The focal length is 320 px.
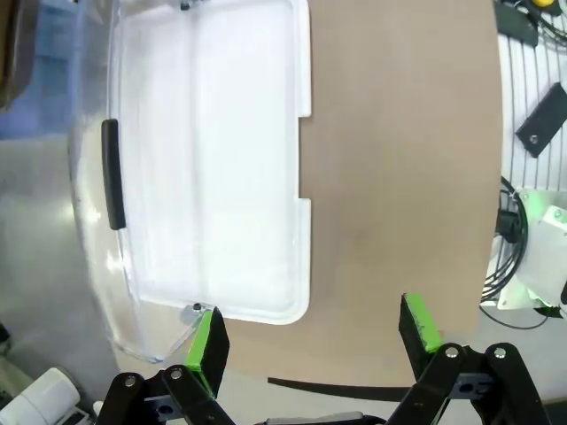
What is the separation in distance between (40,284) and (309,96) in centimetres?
260.0

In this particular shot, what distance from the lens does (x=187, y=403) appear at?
0.08 meters

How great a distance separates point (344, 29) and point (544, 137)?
1.319 ft

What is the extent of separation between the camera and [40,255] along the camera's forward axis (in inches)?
73.92

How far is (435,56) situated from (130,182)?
0.47m

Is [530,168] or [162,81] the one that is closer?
[162,81]

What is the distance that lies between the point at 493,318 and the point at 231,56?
654mm

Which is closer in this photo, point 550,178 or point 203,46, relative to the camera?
point 203,46

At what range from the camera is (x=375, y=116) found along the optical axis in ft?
1.21

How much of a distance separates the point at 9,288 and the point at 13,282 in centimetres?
17.5

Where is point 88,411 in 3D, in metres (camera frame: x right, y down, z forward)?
(-1.870, 1.868, 2.272)

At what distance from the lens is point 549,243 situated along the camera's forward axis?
15.73 inches

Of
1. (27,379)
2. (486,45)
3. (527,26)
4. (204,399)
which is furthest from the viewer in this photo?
(27,379)

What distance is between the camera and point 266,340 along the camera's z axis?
48.0 cm

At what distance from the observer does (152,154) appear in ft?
1.45

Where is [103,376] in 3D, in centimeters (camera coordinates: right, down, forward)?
(-140.2, 124.9, 201.6)

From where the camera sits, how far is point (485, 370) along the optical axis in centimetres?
8.2

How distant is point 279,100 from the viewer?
0.38 m

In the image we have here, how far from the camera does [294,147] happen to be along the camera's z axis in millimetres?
378

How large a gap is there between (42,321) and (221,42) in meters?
2.84

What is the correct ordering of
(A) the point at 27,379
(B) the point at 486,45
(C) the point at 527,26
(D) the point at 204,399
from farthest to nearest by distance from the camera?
(A) the point at 27,379 → (C) the point at 527,26 → (B) the point at 486,45 → (D) the point at 204,399

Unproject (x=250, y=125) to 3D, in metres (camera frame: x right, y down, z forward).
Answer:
(-0.042, -0.117, 0.398)
